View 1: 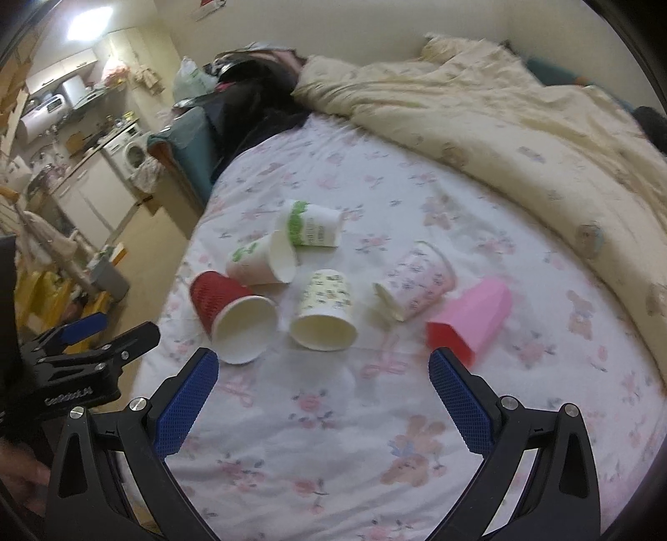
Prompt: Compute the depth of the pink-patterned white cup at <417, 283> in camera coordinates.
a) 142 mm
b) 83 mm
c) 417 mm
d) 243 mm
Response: d)

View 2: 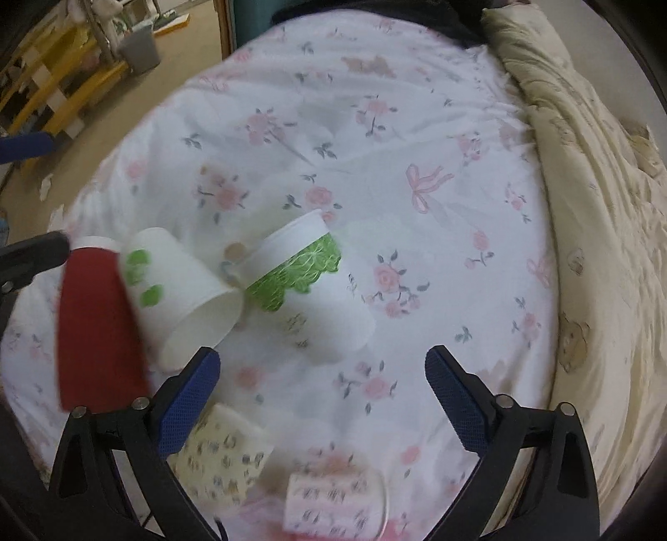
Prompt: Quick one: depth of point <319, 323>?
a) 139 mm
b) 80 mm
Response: a)

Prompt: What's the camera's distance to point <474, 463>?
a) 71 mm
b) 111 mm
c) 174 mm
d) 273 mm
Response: c)

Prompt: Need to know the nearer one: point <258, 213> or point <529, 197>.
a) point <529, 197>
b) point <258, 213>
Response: b)

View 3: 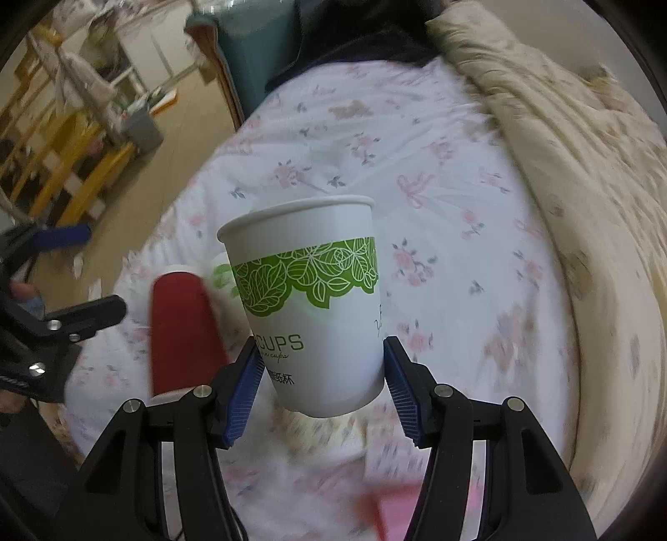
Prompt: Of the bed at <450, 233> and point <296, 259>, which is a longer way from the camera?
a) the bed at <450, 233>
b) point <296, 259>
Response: a)

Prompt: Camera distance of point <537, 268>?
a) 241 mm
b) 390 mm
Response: a)

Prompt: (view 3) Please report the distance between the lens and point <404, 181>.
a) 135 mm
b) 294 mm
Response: b)

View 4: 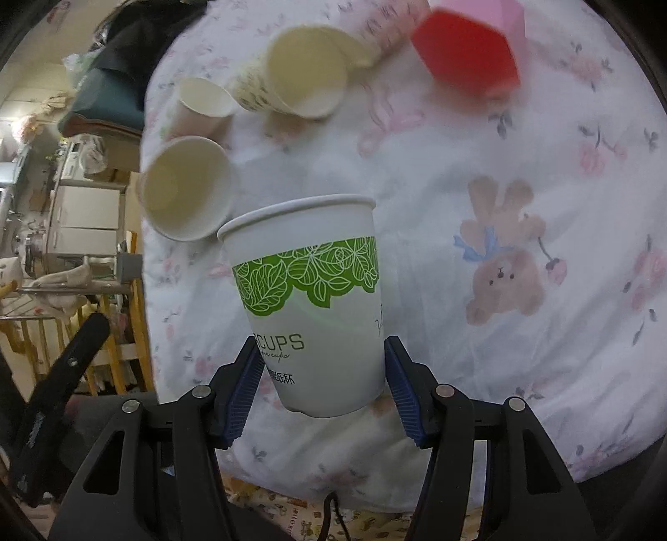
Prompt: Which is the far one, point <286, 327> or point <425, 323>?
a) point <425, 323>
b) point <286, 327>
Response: a)

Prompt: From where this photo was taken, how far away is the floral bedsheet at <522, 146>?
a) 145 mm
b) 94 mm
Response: b)

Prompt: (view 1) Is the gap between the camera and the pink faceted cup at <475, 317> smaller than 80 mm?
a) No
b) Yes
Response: a)

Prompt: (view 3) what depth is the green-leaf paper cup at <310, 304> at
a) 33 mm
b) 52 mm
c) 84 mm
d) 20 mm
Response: c)

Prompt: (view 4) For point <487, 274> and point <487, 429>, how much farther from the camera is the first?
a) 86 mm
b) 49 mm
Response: b)

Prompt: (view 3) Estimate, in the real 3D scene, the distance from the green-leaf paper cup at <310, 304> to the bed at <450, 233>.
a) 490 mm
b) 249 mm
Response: b)

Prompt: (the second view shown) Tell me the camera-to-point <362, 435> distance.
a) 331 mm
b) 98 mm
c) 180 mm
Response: c)

